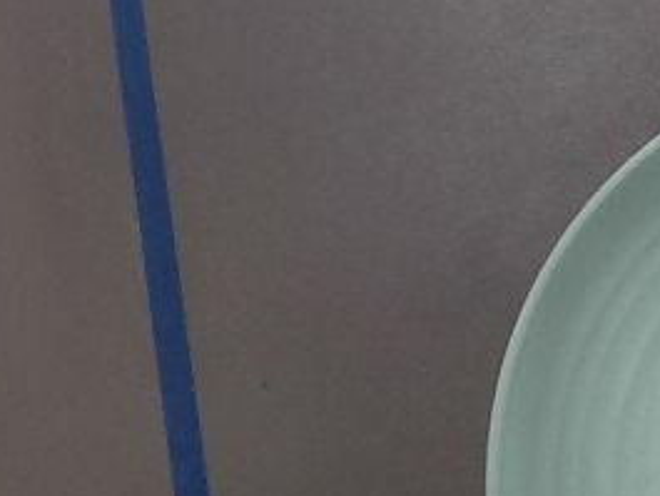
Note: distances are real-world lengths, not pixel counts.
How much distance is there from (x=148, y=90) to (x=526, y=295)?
13.0 centimetres

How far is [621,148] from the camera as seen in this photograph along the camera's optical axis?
319 millimetres

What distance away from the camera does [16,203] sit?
1.155 feet

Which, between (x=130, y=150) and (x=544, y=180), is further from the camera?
(x=130, y=150)

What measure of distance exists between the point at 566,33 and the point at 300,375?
0.124m

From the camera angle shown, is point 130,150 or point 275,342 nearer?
point 275,342

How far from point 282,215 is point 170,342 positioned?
4.9 cm

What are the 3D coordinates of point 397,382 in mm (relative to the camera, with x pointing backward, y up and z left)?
(-317, -37, -19)

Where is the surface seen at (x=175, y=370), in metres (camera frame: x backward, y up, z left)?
(-0.331, -0.035, 0.044)

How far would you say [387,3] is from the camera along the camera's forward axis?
0.342 m

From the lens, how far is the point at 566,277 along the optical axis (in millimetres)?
288

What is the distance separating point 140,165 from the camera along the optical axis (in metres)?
0.347

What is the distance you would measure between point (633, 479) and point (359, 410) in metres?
0.076

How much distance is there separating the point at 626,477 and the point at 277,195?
0.126m

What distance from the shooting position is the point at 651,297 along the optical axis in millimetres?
297

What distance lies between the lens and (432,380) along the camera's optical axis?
31.6 centimetres

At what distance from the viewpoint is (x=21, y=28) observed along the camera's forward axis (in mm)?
364

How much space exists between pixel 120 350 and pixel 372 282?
76 millimetres

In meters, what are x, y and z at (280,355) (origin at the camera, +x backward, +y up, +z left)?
(-0.326, -0.030, 0.014)

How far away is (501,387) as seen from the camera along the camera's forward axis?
28.1 cm
